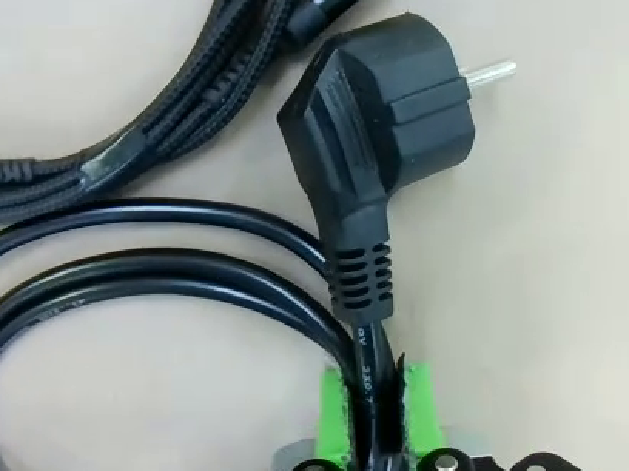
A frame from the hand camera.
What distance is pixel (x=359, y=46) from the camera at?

~110 millimeters

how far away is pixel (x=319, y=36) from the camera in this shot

~137 millimeters

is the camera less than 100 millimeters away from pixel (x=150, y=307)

No

